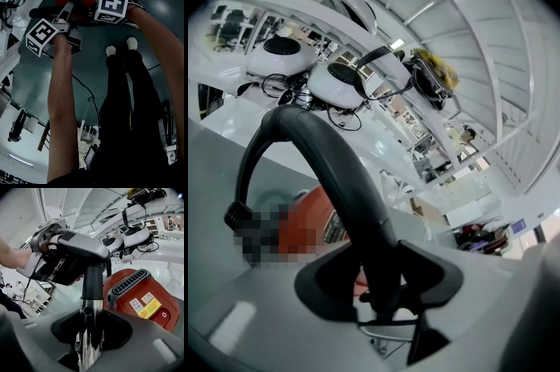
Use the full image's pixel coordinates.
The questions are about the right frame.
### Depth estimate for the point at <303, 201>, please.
Depth: 15.5 cm.

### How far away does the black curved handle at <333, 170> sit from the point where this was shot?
That's 5.4 cm.

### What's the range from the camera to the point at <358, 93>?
31.2 cm or so.

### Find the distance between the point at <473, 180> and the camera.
About 276.3 cm from the camera.

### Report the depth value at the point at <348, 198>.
Its depth is about 5.6 cm.

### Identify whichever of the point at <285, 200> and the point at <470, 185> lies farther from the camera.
The point at <470, 185> is farther.

